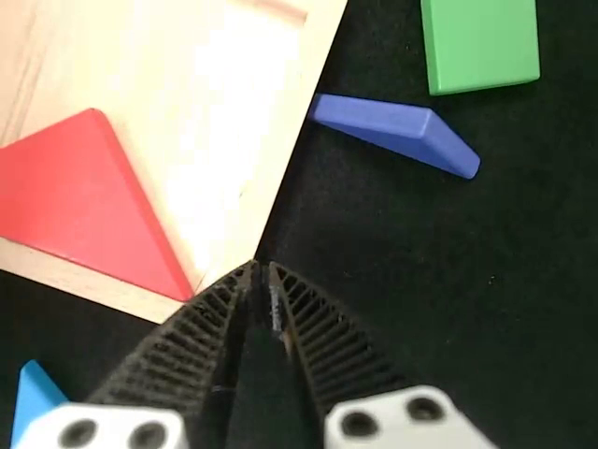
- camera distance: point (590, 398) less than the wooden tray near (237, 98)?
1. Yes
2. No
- 2. No
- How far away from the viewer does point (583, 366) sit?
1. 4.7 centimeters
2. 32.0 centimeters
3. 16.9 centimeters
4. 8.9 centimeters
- 3. 16.9 centimeters
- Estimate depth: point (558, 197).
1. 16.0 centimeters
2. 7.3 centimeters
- 1. 16.0 centimeters
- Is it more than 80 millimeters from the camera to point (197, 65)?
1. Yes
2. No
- 1. Yes
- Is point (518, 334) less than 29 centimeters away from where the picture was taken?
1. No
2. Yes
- 2. Yes
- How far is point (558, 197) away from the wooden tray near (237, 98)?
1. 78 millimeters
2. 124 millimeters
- 2. 124 millimeters
